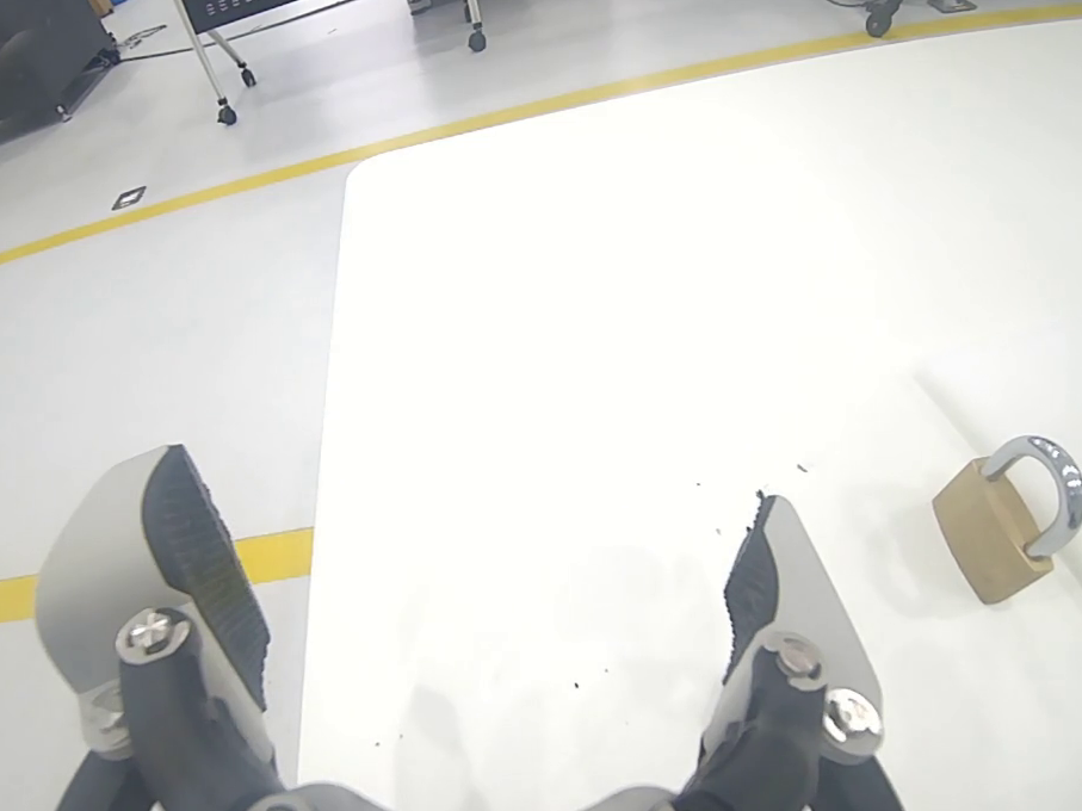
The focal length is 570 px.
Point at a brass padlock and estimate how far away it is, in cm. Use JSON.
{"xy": [996, 542], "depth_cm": 19.1}
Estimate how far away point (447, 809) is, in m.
0.203
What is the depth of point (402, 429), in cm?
30.2
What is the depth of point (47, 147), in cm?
263.0
